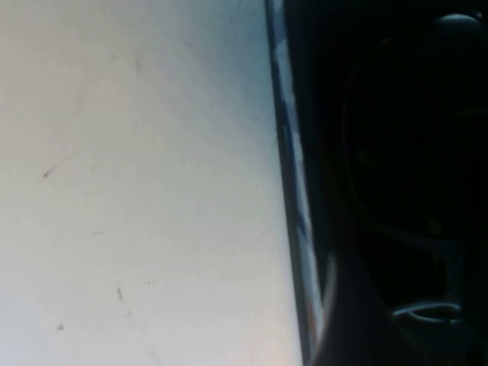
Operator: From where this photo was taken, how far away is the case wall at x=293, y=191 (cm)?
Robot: 15.1 cm
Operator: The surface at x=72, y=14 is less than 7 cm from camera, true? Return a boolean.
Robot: false
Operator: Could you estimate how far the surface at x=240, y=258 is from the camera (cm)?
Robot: 15.6 cm
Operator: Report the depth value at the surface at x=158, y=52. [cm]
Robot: 14.2 cm
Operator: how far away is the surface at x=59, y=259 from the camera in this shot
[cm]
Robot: 15.5 cm
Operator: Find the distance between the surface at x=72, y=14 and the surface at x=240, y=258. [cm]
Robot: 9.3 cm
